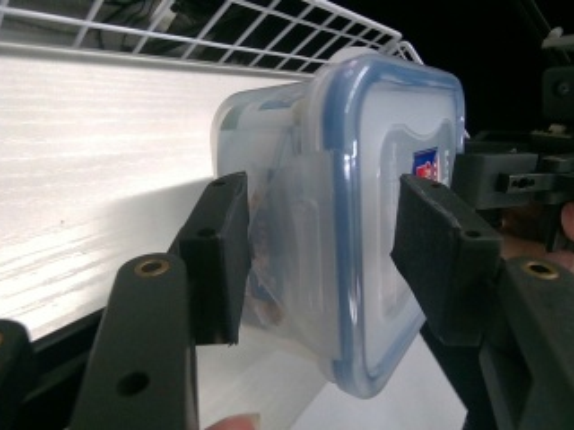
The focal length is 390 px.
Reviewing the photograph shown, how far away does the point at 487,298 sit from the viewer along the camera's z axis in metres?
0.08

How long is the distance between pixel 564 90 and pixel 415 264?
183 mm

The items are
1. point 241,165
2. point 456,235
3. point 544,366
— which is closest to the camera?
point 544,366

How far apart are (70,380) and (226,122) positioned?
101 millimetres

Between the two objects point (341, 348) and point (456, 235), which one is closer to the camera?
point (456, 235)

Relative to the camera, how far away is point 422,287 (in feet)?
0.30

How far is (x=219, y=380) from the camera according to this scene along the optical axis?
1.120 ft

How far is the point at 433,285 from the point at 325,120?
48 millimetres

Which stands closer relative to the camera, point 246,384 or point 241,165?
point 241,165

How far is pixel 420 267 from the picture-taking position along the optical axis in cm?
9.2

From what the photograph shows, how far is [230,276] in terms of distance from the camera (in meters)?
0.08

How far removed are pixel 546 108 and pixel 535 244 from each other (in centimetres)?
8.0

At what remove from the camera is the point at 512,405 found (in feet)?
0.21

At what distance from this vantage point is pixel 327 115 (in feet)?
0.33

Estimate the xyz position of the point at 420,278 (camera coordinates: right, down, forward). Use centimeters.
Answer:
(3.2, 1.5, 9.2)

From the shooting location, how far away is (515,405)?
2.50 inches

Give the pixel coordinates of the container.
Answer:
(366, 180)

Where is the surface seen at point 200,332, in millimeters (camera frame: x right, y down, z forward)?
(-18, 25, 82)
